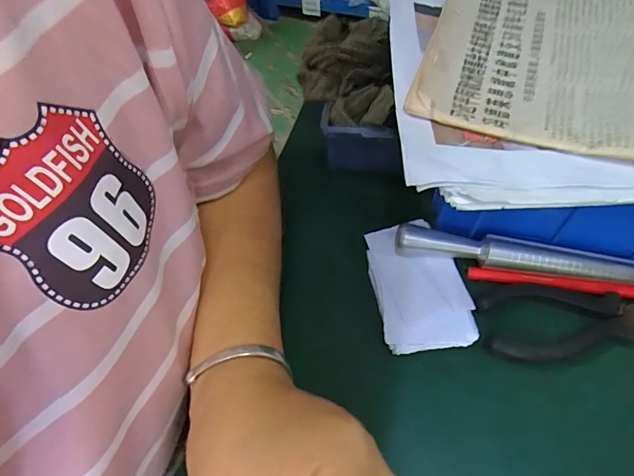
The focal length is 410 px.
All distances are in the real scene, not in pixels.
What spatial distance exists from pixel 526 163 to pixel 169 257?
197 mm

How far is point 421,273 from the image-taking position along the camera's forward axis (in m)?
0.288

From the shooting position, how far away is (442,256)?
0.956 feet

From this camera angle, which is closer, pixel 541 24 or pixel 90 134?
pixel 90 134

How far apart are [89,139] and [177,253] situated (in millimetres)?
65

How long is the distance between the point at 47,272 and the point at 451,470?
0.224 metres

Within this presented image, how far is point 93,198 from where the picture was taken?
14.8cm

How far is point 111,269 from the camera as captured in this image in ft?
0.519

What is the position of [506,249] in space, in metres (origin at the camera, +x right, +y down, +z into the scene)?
(0.131, 0.008, 0.279)

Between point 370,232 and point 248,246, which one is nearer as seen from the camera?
point 248,246

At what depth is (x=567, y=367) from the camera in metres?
0.250

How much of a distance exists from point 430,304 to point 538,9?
0.240 m

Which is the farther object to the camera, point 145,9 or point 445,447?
point 445,447

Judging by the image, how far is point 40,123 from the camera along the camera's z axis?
130mm

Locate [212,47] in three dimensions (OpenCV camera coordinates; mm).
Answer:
(-47, -87, 193)

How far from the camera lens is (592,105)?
0.247 metres

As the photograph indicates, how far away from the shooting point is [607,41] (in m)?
0.272

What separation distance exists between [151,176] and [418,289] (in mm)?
184

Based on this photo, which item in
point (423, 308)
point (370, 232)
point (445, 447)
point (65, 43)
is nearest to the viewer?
point (65, 43)

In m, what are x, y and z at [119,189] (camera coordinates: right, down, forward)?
(-0.073, -0.018, 0.158)

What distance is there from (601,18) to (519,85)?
9.5 centimetres

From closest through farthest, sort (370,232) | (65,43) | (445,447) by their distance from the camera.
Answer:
1. (65,43)
2. (445,447)
3. (370,232)

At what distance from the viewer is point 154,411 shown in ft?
0.638
